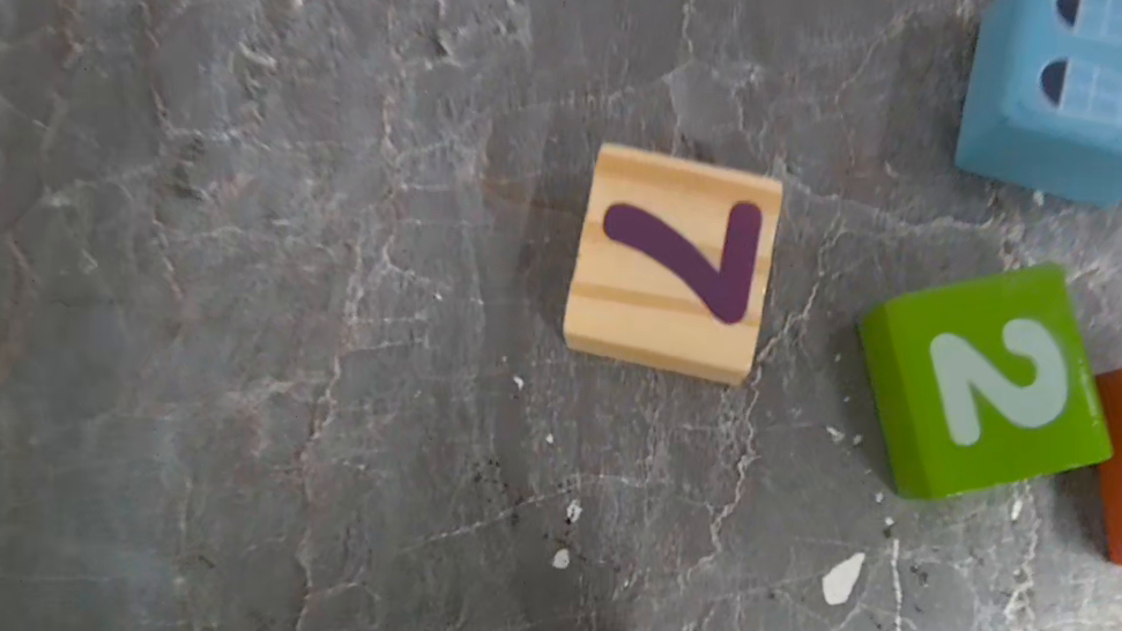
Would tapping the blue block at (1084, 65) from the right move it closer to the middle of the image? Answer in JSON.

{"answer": "yes"}

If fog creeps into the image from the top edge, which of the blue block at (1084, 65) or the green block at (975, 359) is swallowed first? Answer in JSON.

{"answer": "the blue block"}

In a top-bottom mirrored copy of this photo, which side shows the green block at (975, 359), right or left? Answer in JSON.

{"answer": "right"}

